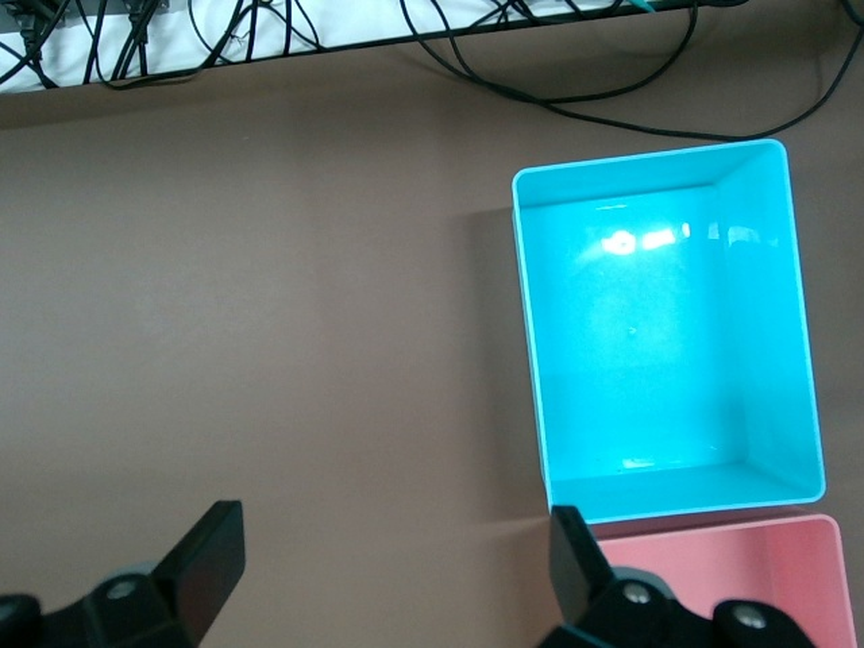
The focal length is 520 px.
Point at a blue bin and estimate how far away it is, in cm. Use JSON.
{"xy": [662, 273], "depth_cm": 55.8}
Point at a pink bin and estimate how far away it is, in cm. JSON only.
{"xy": [785, 563], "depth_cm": 52.1}
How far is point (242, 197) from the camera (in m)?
0.582
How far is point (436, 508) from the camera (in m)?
0.566
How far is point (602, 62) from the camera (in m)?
0.564
